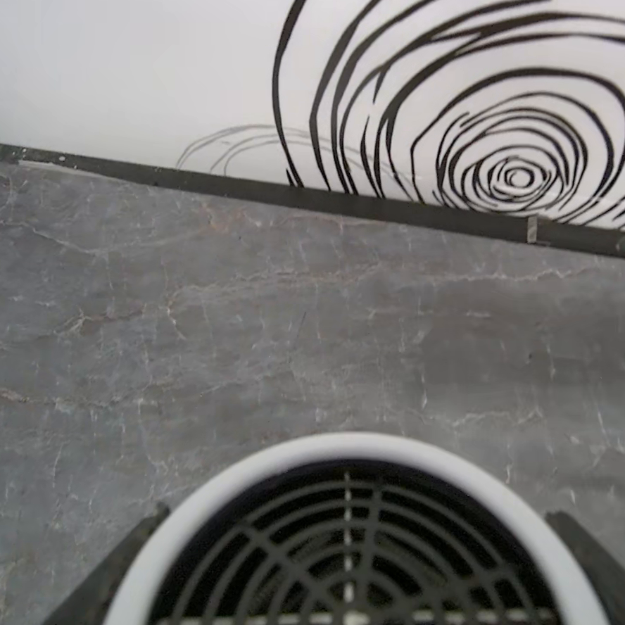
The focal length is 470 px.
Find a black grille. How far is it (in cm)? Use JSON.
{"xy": [352, 576], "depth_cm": 7.3}
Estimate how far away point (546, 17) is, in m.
0.232
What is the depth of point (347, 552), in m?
0.074
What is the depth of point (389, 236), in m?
0.318
